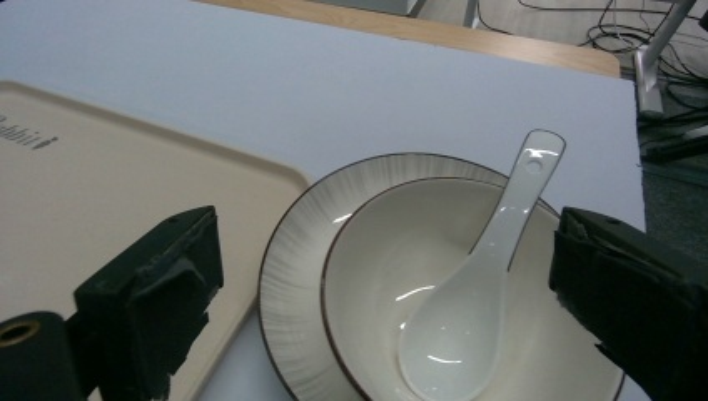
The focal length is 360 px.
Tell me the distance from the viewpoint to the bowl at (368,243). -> About 17.1 centimeters
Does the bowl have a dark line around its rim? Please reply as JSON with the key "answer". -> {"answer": "yes"}
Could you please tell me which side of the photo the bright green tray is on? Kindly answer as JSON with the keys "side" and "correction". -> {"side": "left", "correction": "The tray is beige, not bright green."}
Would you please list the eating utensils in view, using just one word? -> Spoon
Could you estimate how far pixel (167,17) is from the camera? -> About 46.8 centimeters
